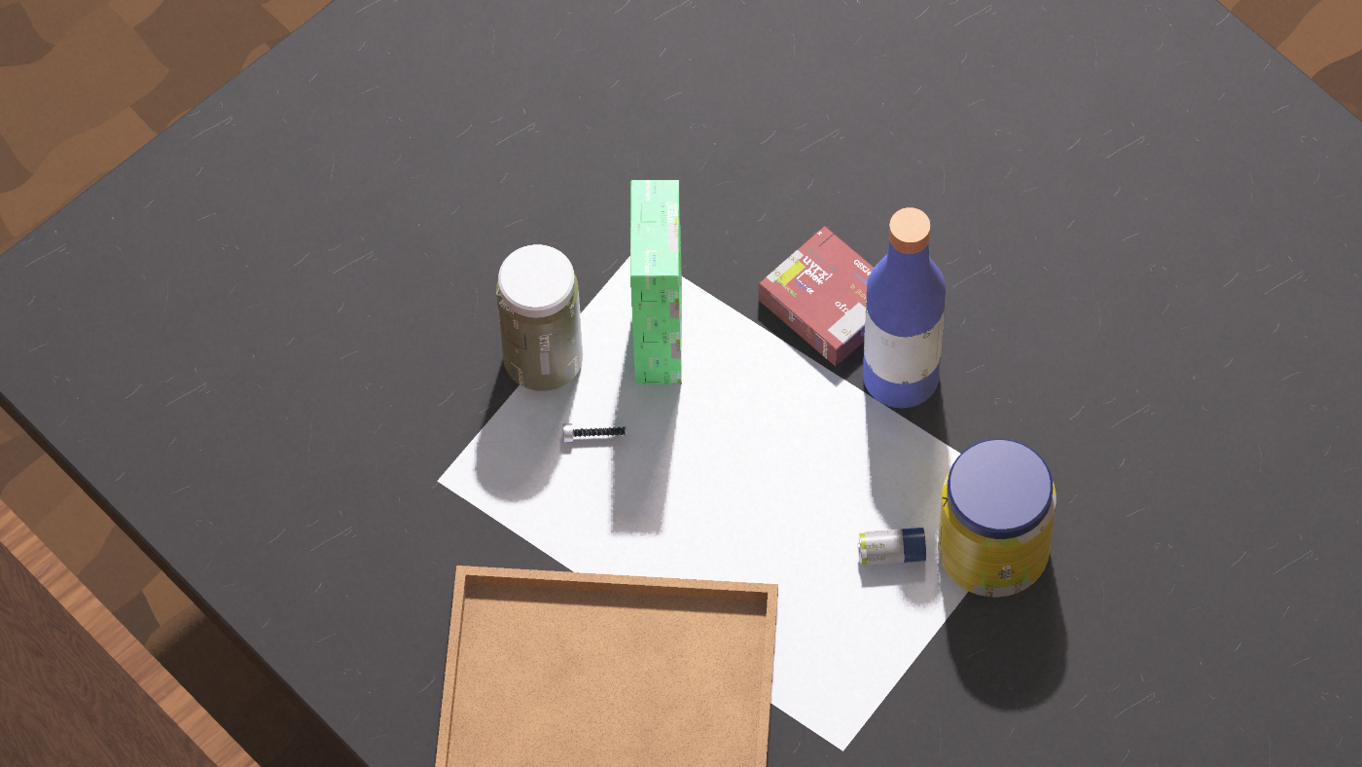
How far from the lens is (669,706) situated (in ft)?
11.033

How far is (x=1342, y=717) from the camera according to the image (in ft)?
11.003

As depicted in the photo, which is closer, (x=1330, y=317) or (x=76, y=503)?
(x=1330, y=317)

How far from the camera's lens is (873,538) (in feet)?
11.162

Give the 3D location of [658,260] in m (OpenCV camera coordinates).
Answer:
(-0.017, -0.093, 3.355)

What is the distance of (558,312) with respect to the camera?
339.9 cm

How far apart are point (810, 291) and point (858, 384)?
83 mm

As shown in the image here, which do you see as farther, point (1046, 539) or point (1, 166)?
point (1, 166)

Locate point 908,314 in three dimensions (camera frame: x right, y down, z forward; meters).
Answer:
(0.172, -0.052, 3.360)

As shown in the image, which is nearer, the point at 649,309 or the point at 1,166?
the point at 649,309

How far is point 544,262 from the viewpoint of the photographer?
11.158 feet

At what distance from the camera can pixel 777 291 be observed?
11.501 ft

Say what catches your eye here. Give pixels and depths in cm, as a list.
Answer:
- box (821, 295): 350.3 cm
- battery (892, 546): 340.0 cm

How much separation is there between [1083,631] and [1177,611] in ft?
0.244

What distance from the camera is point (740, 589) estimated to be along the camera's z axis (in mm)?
3392

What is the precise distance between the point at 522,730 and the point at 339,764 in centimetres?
69.8

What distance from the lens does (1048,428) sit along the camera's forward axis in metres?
3.475

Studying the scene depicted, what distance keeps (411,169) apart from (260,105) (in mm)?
140
